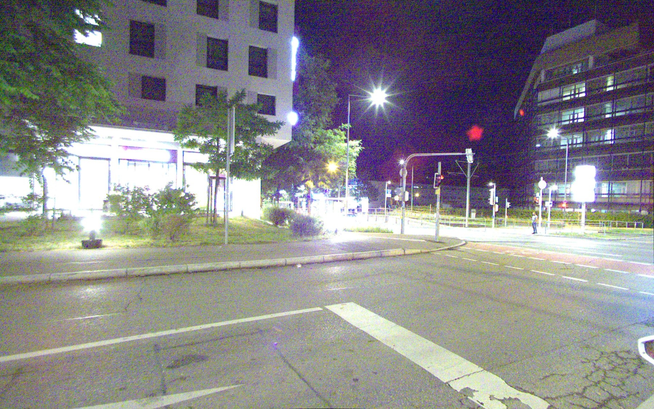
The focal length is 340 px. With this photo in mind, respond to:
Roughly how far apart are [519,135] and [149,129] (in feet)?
269

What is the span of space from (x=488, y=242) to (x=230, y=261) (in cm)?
1139

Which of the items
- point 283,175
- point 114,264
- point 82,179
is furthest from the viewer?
point 283,175

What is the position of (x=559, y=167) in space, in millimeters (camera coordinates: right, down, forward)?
(37639, -6162, 54884)

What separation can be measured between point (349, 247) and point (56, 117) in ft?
30.3

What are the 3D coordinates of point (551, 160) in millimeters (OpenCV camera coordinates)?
(37449, -7548, 56662)

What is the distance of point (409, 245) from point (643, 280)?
5.84 meters

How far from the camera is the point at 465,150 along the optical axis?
82.9ft

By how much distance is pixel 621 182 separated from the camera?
4842 cm

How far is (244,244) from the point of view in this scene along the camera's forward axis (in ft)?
30.6

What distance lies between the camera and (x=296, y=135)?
3095 cm

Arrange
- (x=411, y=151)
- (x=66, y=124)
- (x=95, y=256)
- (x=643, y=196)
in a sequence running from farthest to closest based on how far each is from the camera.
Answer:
1. (x=643, y=196)
2. (x=411, y=151)
3. (x=66, y=124)
4. (x=95, y=256)

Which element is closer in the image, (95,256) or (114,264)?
(114,264)

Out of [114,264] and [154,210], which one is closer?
[114,264]

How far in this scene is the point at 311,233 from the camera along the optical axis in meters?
12.4

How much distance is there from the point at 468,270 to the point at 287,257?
4.24 meters

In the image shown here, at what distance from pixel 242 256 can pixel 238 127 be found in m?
8.02

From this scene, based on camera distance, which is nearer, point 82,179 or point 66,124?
point 66,124

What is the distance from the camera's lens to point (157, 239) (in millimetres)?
9164

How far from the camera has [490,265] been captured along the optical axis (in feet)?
28.2

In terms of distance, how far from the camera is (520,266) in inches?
338

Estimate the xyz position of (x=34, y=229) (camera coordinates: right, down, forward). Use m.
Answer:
(-8.29, 0.61, 9.43)

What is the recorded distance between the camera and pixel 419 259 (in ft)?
30.1
